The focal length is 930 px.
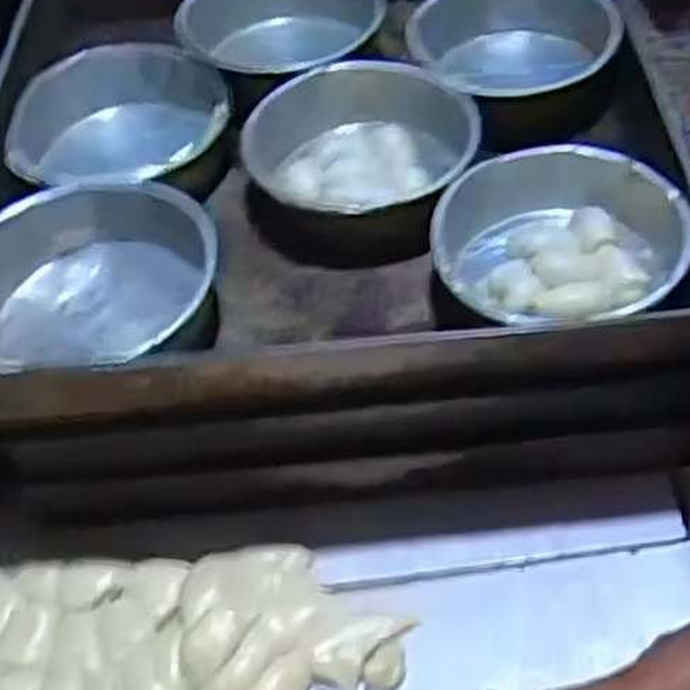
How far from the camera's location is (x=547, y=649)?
1.796 feet

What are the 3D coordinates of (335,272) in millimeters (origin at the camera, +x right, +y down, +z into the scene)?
(-6, -48, 611)

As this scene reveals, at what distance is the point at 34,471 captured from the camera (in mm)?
591

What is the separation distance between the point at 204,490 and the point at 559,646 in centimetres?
23.9

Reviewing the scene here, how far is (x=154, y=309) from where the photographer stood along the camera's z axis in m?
0.607

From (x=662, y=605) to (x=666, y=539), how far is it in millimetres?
51

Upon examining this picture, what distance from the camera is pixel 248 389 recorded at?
0.522 m

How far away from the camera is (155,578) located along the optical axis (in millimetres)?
597

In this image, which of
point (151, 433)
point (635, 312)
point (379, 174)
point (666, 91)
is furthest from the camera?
point (666, 91)

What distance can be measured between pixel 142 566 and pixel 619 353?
0.325 meters

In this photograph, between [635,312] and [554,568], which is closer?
[635,312]

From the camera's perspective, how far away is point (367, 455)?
580 mm

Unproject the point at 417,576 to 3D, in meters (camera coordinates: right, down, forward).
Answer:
(0.046, 0.145, 0.585)

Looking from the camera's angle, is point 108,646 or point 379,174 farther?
point 379,174

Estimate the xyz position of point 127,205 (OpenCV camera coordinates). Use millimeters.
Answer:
(-139, -90, 610)

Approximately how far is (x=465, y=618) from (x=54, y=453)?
26.5 centimetres

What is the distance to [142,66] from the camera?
71.0cm

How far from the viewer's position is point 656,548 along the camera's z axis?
0.570 m

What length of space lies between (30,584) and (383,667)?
227mm

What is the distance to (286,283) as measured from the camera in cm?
61.3

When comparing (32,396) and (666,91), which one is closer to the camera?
(32,396)

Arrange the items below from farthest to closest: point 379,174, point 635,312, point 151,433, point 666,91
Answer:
point 666,91
point 379,174
point 151,433
point 635,312

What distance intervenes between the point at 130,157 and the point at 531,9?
341 mm
